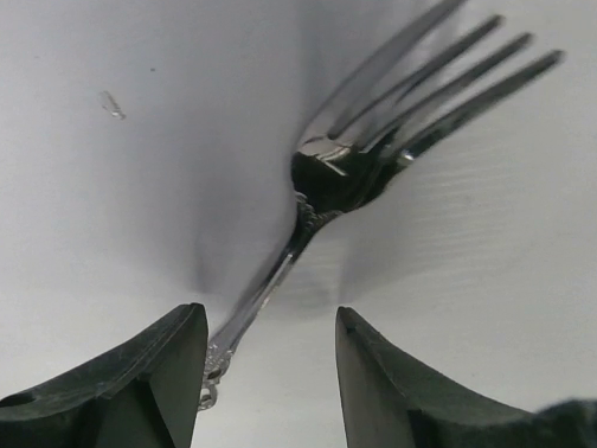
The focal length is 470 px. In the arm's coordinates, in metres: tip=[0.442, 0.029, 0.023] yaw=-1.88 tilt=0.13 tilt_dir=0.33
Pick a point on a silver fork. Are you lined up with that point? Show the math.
Silver fork: at (347, 157)
Spot straight below the gripper: (271, 294)
Gap right in the image ≈ 0.020 m
Gap up in the image ≈ 0.055 m
Image right, in the arm's axes = (cos(yaw), sin(yaw)) = (cos(-1.88), sin(-1.88)) = (-0.304, -0.953)
Image up, in the arm's axes = (-sin(yaw), cos(yaw)) = (0.953, -0.304)
Move = gap right * image right + gap up * image up = 0.020 * (-0.304, -0.953) + 0.055 * (0.953, -0.304) = (0.046, -0.036) m
New position = tip + move = (0.442, 0.029) + (0.046, -0.036) = (0.488, -0.007) m
Length of the move = sqrt(0.046^2 + (-0.036)^2) = 0.058 m
Lined up (within 0.02 m)? 0.058 >= 0.02, so no
